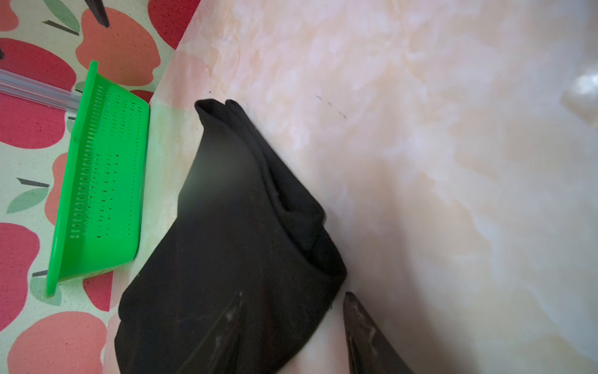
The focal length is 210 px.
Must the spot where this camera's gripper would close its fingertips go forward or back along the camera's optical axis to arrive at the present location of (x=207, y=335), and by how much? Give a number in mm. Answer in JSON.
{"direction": "back", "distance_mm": 26}

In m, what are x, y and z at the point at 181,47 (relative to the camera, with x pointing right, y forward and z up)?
(-0.190, 0.348, 0.211)

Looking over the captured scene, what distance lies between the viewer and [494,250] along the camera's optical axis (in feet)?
0.221

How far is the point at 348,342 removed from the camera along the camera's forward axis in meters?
0.087

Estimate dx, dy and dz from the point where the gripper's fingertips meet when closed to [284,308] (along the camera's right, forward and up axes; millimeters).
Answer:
(-6, 18, -13)

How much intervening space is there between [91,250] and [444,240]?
1.373 feet

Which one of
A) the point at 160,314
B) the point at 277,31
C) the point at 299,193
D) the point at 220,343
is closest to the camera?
the point at 220,343

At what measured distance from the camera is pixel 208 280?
16.4cm

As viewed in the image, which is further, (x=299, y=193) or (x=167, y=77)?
(x=167, y=77)

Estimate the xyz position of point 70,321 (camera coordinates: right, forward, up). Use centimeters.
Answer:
(-45.5, 42.2, -26.1)

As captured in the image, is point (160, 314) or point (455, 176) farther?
point (160, 314)

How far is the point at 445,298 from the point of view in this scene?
74 mm

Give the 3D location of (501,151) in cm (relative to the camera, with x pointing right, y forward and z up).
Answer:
(6.9, 7.0, 1.0)

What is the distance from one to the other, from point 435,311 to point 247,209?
114 mm

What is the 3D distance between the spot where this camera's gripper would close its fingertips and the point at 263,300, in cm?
3.6

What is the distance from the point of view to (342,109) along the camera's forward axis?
0.115 metres

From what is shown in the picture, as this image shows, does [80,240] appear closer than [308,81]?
No

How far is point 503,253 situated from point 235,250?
0.139 meters

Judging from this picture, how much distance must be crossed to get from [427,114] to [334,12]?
0.291ft

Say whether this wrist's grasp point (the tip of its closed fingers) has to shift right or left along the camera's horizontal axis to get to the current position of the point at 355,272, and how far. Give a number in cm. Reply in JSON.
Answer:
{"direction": "right", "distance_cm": 2.8}

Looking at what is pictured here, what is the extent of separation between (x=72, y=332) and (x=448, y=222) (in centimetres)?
66.5

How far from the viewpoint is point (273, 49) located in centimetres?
16.7

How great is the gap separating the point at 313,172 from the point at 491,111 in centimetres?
7.8

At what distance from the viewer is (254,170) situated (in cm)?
14.3

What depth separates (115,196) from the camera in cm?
34.2

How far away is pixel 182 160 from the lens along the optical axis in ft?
0.897

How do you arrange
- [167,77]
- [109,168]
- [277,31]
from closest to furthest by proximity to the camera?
[277,31] → [109,168] → [167,77]
